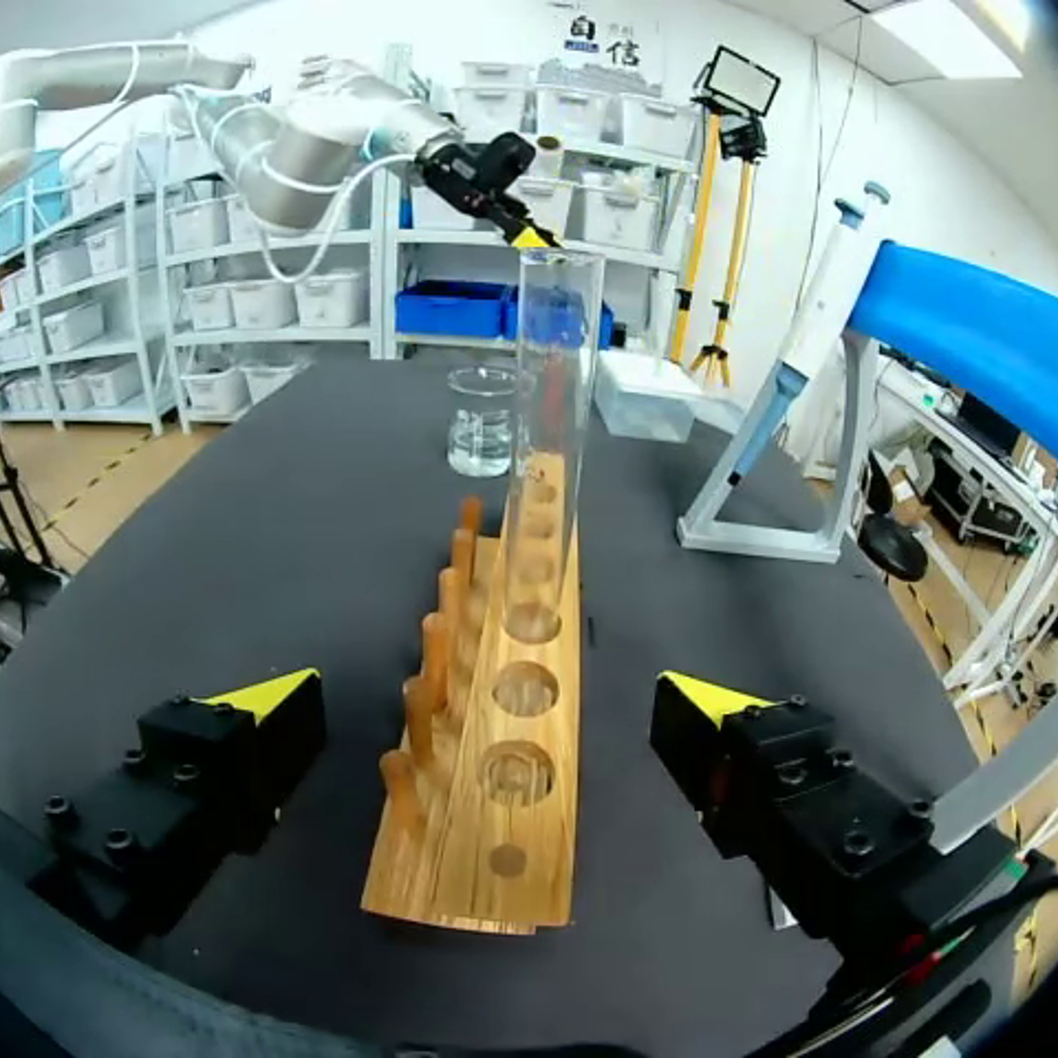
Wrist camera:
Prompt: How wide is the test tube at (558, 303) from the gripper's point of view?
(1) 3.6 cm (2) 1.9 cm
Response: 2

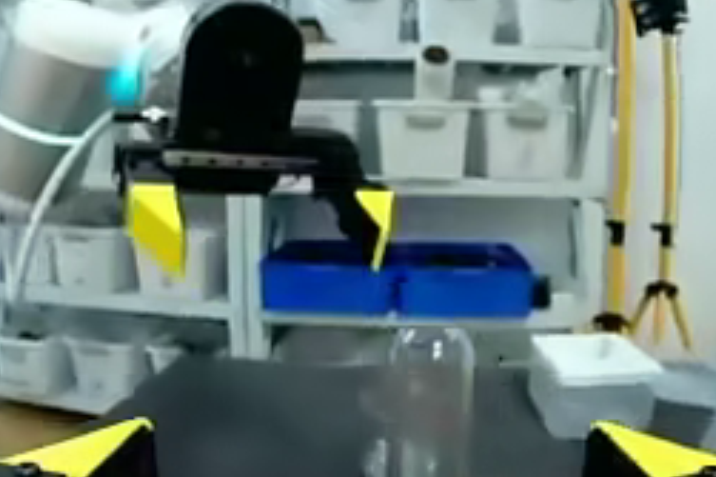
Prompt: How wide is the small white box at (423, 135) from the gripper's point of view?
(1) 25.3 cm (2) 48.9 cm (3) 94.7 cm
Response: 1

